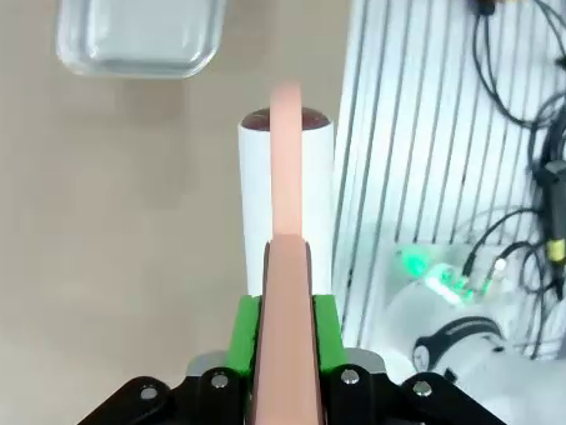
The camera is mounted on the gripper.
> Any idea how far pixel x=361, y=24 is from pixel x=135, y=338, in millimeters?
~458 mm.
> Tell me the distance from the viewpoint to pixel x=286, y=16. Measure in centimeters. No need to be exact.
~38 cm.
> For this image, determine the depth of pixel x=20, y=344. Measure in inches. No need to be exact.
~17 in.
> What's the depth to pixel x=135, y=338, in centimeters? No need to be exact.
~45 cm.
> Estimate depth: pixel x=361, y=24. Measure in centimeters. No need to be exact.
~54 cm.
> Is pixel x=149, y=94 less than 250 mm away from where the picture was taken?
No.
